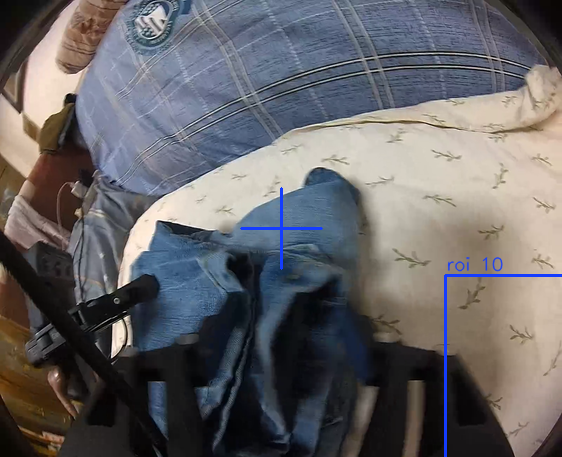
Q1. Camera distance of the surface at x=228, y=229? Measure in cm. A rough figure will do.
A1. 24 cm

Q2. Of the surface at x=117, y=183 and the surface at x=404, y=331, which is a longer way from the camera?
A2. the surface at x=117, y=183

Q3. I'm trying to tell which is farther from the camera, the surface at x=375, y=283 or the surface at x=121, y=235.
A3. the surface at x=121, y=235

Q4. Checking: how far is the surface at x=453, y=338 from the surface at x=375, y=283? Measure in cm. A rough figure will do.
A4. 7 cm

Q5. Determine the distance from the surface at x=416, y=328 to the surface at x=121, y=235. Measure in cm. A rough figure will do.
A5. 61 cm

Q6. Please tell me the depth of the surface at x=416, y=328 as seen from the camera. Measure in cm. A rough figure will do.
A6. 11 cm

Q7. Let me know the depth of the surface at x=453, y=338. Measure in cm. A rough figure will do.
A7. 10 cm

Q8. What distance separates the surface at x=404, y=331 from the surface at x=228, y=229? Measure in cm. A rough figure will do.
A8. 20 cm

